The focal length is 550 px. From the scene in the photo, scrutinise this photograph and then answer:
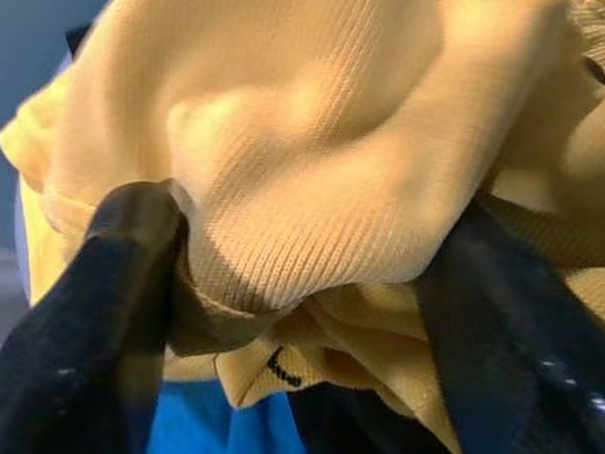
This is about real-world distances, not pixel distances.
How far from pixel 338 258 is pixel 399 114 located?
25 millimetres

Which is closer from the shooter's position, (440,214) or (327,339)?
(440,214)

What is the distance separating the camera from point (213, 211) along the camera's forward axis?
80mm

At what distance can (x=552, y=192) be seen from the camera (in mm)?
96

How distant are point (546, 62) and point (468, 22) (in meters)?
0.014

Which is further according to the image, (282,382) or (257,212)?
(282,382)

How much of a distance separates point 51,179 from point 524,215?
0.312ft

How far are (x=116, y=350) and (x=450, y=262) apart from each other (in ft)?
0.154

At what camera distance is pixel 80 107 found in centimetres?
10.2

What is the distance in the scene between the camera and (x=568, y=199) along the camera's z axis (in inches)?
3.79

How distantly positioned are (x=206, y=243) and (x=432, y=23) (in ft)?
0.163

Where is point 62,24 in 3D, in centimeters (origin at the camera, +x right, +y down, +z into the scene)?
(-14.7, -12.3, 31.0)

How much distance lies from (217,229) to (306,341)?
3.7 centimetres

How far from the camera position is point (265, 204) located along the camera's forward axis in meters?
0.079

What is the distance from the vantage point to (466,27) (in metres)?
0.083

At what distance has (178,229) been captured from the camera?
82mm

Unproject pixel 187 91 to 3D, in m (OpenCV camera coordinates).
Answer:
(-0.020, -0.024, 0.091)

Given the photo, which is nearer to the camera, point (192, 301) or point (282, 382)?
point (192, 301)

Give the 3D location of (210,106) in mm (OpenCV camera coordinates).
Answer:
(-15, -20, 87)

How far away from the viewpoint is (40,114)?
0.221 meters

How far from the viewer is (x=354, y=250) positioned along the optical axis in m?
0.075
